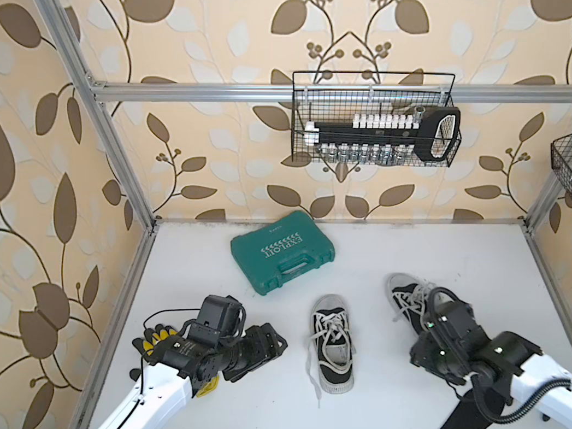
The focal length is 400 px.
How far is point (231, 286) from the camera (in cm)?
108.8
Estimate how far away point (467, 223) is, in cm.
123.3
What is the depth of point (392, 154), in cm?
89.3
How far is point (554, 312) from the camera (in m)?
1.031
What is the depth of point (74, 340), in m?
0.906
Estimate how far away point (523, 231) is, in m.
1.222
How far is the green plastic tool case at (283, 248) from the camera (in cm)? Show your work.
Edges: (244, 268), (322, 229)
Physical span ≈ 24.6 cm
Apparent span = √((322 − 244)² + (268 − 229)²) = 87 px
Depth = focal length × physical span / apparent span = 400 × 24.6 / 87 = 113.1 cm
